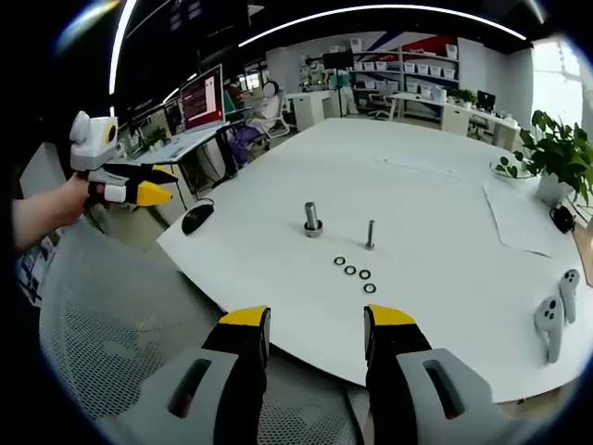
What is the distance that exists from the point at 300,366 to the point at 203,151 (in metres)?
2.450

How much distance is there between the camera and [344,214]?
0.409m

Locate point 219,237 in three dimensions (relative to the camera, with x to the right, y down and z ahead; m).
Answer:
(-0.207, 0.037, 0.416)

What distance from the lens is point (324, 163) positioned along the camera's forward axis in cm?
61.5

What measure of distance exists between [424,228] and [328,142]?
0.575m

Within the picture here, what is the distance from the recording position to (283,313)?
0.264 m

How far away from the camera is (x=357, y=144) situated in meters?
0.718

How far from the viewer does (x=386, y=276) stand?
0.283 m

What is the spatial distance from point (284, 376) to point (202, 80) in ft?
3.117

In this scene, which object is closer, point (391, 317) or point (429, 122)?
point (391, 317)

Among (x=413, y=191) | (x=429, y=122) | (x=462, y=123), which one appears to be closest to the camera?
(x=413, y=191)

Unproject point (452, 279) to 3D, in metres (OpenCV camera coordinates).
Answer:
(0.235, 0.094, 0.248)

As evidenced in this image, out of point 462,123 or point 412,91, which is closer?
point 462,123

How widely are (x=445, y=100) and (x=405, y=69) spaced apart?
227.5 centimetres

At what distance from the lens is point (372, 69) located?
3777 mm

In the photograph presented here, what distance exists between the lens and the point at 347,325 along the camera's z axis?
0.774ft

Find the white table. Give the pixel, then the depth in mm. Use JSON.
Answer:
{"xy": [435, 204], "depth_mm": 389}

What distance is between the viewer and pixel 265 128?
2.137 metres

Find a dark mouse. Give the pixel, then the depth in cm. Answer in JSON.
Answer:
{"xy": [197, 217], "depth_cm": 46.9}
